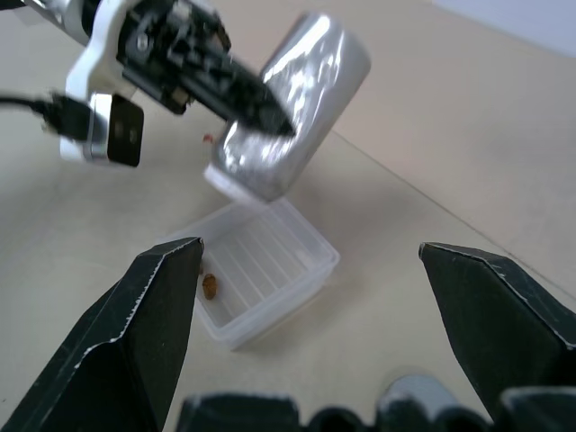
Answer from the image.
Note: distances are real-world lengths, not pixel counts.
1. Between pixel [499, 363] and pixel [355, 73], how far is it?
around 16.1cm
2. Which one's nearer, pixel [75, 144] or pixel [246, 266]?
pixel [75, 144]
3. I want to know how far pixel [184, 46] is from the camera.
around 18.0cm
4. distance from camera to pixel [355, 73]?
around 19.1cm
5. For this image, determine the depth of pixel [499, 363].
around 7.1cm
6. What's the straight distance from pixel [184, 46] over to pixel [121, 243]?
around 17.7cm
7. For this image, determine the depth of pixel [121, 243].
around 29.2cm
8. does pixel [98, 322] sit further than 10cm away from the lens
no
